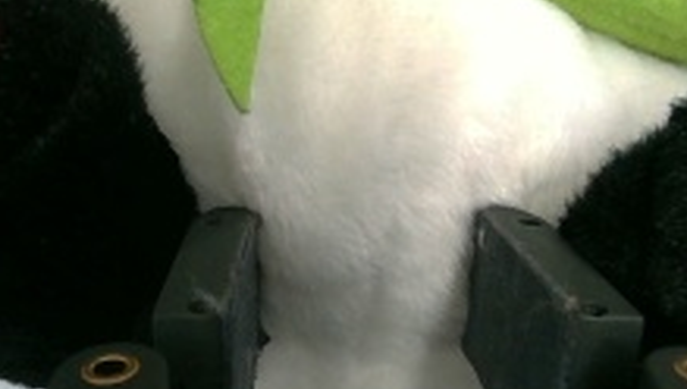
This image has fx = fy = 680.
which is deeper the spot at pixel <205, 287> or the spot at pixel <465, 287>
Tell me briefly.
I think the spot at pixel <465, 287>.
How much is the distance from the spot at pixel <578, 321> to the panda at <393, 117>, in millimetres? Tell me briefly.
It comes to 35 millimetres.
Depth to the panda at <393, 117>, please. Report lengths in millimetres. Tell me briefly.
It's 89 millimetres away.
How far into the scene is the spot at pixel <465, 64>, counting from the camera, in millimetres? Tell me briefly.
96 millimetres.
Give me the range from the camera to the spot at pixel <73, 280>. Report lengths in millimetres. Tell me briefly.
81 millimetres.
